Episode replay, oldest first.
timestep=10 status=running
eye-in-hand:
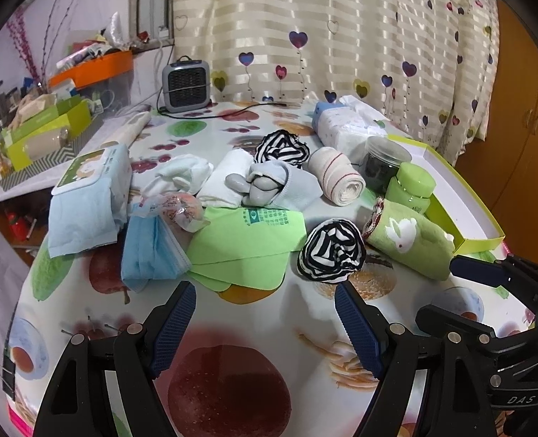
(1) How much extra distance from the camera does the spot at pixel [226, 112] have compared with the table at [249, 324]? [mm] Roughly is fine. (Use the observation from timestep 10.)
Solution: 318mm
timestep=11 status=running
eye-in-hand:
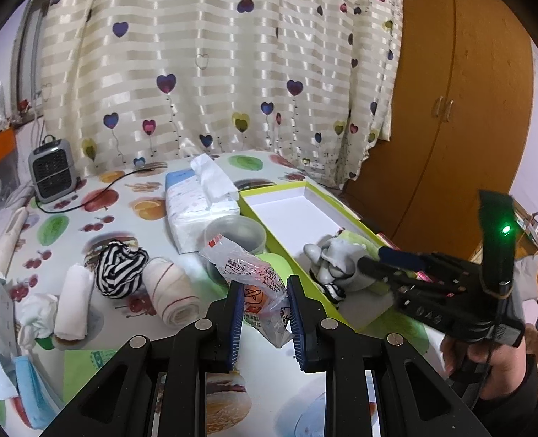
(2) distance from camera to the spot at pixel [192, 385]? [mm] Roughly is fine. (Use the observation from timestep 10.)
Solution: 109mm
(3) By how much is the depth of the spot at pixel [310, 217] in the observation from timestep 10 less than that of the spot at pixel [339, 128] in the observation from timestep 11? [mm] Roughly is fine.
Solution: 689mm
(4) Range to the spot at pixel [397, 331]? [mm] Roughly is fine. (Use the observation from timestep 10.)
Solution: 67mm
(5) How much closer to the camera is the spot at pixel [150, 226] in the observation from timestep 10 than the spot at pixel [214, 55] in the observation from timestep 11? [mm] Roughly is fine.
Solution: 337mm
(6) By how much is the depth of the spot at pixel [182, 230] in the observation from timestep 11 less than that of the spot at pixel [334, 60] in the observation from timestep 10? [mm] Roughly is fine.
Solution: 316mm
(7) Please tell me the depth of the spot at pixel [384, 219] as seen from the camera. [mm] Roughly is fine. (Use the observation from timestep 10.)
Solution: 188mm
